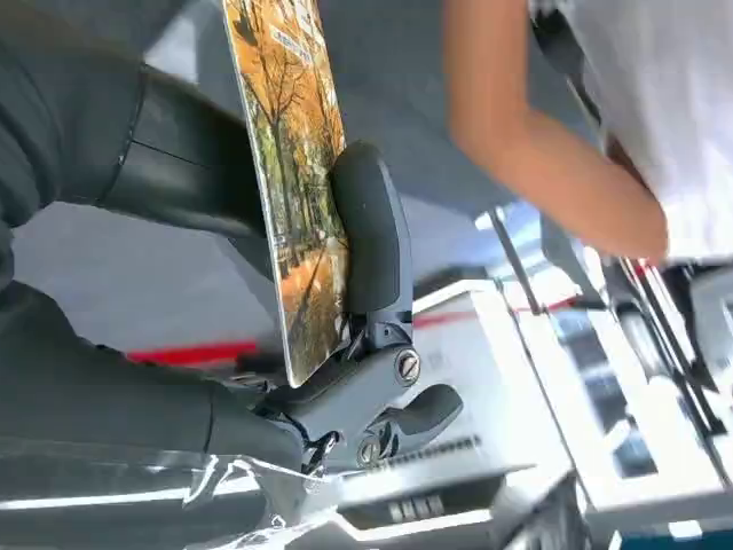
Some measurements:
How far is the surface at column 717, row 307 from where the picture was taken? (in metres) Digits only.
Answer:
1.48
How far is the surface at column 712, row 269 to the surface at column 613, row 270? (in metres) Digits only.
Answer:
0.29
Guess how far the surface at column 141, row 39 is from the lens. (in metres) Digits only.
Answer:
1.33
